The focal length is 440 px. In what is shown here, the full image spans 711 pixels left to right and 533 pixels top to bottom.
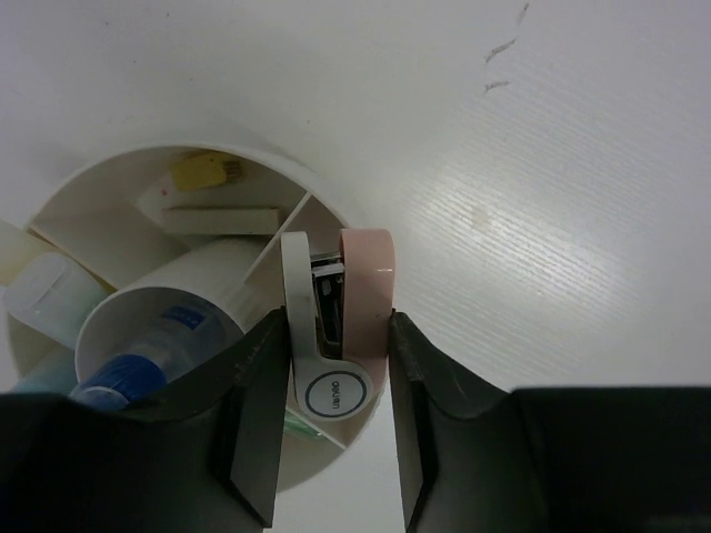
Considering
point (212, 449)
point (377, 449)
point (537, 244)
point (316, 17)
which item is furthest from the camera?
point (377, 449)

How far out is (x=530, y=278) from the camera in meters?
0.255

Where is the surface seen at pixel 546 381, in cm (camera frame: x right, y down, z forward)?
(11.6, 7.1, 26.9)

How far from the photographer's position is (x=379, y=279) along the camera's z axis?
0.427ft

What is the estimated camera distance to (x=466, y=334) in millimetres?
263

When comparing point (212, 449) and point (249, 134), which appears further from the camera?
point (249, 134)

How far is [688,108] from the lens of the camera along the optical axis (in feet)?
0.761

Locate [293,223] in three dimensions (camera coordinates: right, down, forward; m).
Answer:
(-0.024, -0.016, 0.162)

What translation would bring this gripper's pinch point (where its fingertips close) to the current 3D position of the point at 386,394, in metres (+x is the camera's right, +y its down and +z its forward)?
(0.023, 0.062, 0.124)

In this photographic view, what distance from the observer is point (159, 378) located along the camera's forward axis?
13.5 centimetres

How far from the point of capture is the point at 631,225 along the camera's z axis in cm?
24.7

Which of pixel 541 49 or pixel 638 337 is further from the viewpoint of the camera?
pixel 638 337

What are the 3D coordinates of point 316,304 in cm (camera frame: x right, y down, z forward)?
(-1.3, 1.1, 13.3)

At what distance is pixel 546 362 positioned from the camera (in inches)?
10.48

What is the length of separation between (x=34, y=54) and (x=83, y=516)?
0.277 m

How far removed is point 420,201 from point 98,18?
0.645 feet

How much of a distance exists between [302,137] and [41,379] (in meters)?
0.163

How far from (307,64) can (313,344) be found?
0.164 m

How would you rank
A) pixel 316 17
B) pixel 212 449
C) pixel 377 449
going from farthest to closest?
pixel 377 449
pixel 316 17
pixel 212 449

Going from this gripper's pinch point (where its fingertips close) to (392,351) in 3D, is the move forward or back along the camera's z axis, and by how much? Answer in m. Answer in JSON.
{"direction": "back", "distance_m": 0.024}

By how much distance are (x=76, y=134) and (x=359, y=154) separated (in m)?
0.158

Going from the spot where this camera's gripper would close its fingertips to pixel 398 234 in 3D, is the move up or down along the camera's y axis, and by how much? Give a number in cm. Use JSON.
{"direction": "up", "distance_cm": 3.7}

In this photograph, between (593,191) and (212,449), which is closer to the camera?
(212,449)

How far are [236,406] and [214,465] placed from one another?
1.3cm

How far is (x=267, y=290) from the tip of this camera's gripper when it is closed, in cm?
3.1

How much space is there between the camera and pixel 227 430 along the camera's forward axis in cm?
7.4

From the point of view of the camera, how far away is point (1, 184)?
24.7 cm
